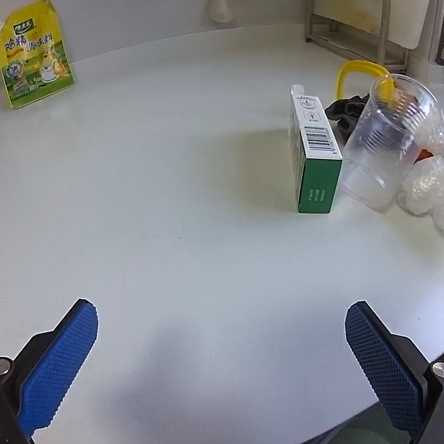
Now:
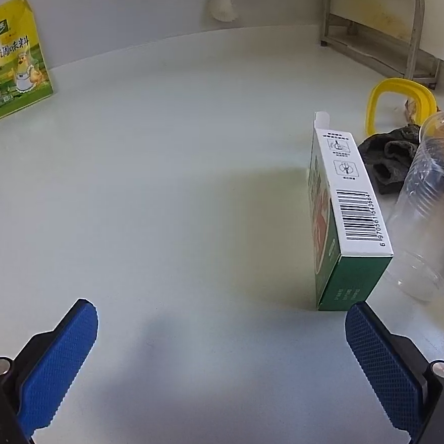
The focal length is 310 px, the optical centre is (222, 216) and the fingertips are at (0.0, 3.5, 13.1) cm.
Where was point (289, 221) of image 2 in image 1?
[275, 162]
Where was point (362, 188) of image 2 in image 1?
[322, 125]
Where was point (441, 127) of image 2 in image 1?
[383, 86]
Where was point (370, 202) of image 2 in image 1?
[327, 132]
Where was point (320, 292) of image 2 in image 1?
[298, 197]
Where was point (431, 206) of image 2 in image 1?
[375, 138]
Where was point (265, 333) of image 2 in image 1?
[251, 230]
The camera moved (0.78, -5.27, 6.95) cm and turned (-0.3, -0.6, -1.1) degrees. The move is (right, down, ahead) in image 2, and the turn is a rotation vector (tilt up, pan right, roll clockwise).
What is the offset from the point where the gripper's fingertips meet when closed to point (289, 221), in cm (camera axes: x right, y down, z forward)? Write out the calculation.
Match in image 1: (275, 162)
Lens distortion: small
Without the rotation = (275, 162) rotated by (0.3, 0.6, 1.1) degrees = (279, 161)
Disparity in y = 161 - 221 = -60 px
Pixels from centre = 161 - 216 = -55 px
Depth = (focal length * move down - pixels from centre * move ahead) / disparity = (310 * (-5.27) - (-55) * 6.95) / (-60) = (-1633.7 - (-382.25)) / (-60) = -1251.45 / (-60) = 20.9 cm
Right of the camera = (x - centre x) * depth / focal length = (289 - 222) * 20.9 / 310 = 4.5 cm
Down from the camera = (y - centre y) * depth / focal length = (221 - 216) * 20.9 / 310 = 0.3 cm
Offset = (right, down, depth) - fingertips = (4.5, 0.3, 20.9) - (0.0, 3.5, 13.1) = (4.5, -3.2, 7.8) cm
Between the fingers? no
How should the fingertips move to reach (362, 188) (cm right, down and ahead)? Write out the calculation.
Match in image 1: (322, 125)
Lens distortion: too large to triangulate
Estimated depth ~ 14.4 cm
Right of the camera ~ 7.0 cm
Down from the camera ~ -1.4 cm
Offset = (right, down, depth) - fingertips = (7.0, -1.4, 14.4) - (0.0, 3.5, 13.1) = (7.0, -4.9, 1.3) cm
Between the fingers? no
